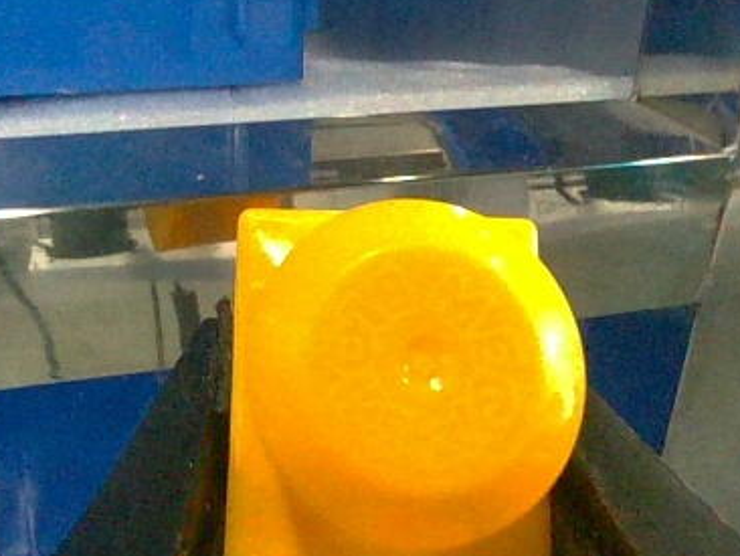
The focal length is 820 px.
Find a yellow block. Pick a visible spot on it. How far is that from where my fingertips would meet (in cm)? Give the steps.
Where the fingertips would meet: at (353, 350), depth ≈ 10.0 cm
Yellow block: at (411, 356), depth ≈ 6.5 cm
Forward = object depth - fingertip depth = 6.5 - 10.0 = -3.5 cm
Right of the fingertips ≈ 0.2 cm
Down from the fingertips ≈ -0.7 cm
Total distance = √(forward² + right² + down²) = √((-3.5)² + 0.2² + (-0.7)²) = 3.6 cm
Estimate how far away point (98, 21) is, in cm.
23.4
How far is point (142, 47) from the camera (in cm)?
23.9
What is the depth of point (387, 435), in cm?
6.4
